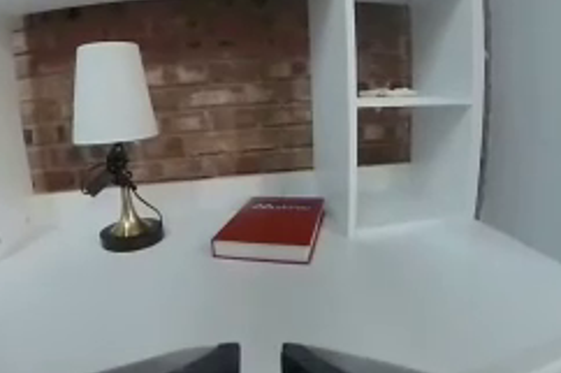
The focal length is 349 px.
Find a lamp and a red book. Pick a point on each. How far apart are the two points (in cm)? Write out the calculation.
Lamp: pixel (114, 139), depth: about 57.4 cm
Red book: pixel (269, 228), depth: about 64.3 cm
Gap across the image: about 31.2 cm
Depth gap = 64.3 - 57.4 = 6.9 cm
Straight-line distance = sqrt(gap across the image^2 + depth gap^2) = sqrt(31.2^2 + 6.9^2) = 32.0 cm
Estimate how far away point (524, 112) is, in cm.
83.6
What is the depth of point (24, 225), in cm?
72.2
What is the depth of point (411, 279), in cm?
49.8
